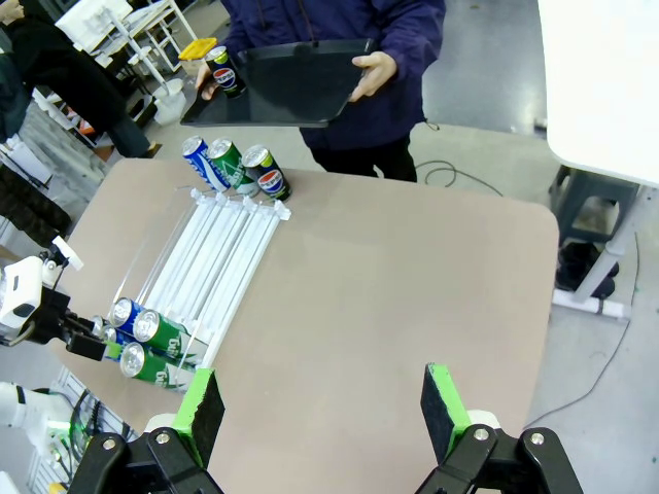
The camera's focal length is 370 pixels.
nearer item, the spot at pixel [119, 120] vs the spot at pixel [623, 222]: the spot at pixel [623, 222]
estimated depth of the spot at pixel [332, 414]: 0.50 m
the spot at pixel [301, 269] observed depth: 0.63 m
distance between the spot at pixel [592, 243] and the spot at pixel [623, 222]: 0.62 m
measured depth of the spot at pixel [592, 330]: 1.22 m
